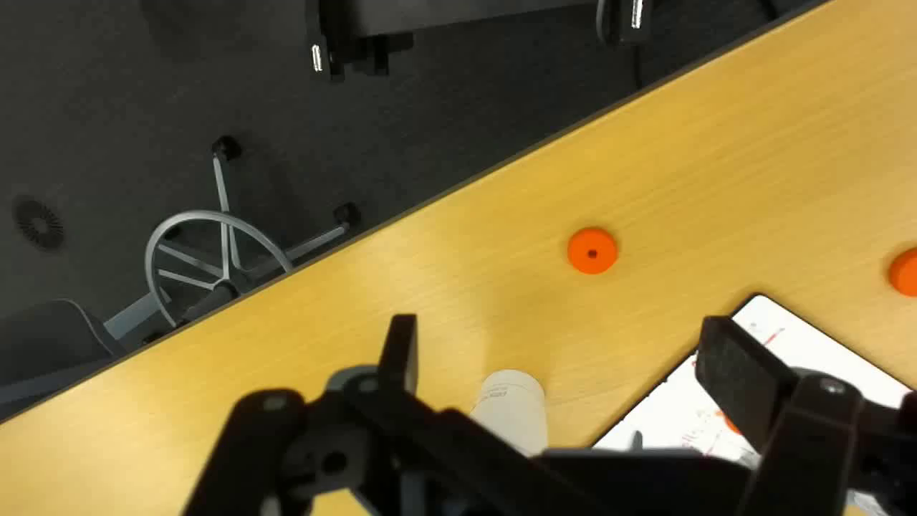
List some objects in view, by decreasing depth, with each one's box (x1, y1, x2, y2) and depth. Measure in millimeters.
1. office chair: [144, 135, 360, 327], 1558 mm
2. white cylindrical bottle: [471, 370, 547, 457], 428 mm
3. orange round disc: [567, 228, 618, 274], 416 mm

